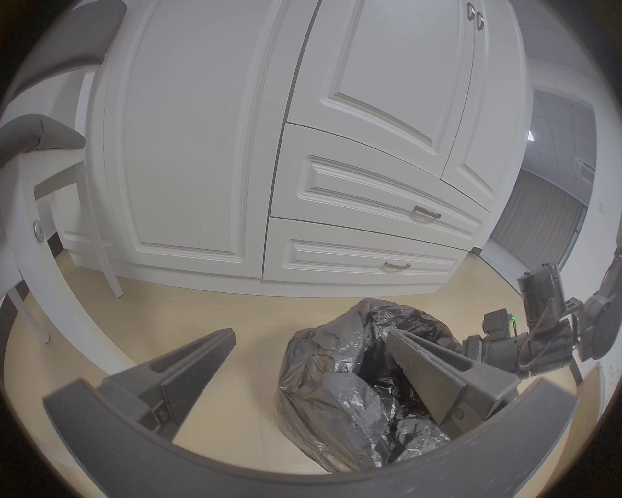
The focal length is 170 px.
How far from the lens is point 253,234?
35.9 centimetres

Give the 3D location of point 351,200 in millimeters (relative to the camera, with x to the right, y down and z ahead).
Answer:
(89, -106, 351)

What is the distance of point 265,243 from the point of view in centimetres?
37.9

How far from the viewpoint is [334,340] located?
165 mm

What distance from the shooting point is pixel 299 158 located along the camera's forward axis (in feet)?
0.935

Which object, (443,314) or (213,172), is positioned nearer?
(213,172)

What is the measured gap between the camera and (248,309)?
17.27 inches

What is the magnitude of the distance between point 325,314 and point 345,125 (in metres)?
0.480

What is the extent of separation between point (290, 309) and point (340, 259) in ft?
0.678

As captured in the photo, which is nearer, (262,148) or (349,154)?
(262,148)

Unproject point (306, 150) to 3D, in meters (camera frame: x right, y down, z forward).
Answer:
(-0.008, -0.179, 0.279)

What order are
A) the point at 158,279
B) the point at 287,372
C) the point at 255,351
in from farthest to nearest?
the point at 158,279 → the point at 255,351 → the point at 287,372

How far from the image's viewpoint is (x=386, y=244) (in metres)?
0.441

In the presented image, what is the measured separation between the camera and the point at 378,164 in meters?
0.311

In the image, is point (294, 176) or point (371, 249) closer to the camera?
point (294, 176)

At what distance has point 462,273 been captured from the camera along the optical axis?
0.992 metres

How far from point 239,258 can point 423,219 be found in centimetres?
49.9

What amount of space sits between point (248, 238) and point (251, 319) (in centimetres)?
22.0

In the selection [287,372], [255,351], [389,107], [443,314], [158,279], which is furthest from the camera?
[443,314]

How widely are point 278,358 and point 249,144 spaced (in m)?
0.452

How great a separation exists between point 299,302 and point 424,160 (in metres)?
0.512

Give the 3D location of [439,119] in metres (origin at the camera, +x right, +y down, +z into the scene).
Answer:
(0.297, -0.300, 0.262)

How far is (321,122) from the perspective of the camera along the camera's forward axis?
0.254m
